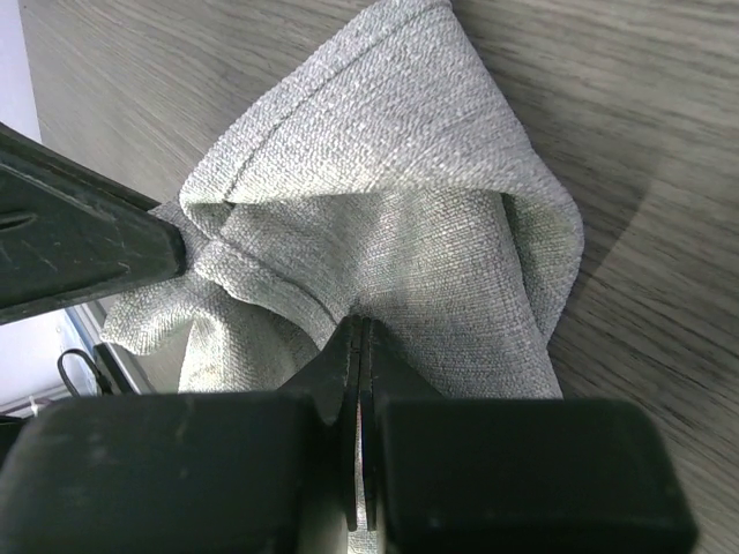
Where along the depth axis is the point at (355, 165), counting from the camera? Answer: 9.1 cm
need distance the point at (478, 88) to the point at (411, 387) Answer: 6.1 cm
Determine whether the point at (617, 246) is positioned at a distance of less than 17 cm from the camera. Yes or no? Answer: yes
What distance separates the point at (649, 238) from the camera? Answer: 9.1 cm
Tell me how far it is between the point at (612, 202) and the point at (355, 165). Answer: 5.5 cm
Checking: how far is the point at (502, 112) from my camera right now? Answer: 9.0 cm
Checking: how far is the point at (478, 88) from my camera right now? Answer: 9.1 cm
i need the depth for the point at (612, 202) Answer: 9.4 cm
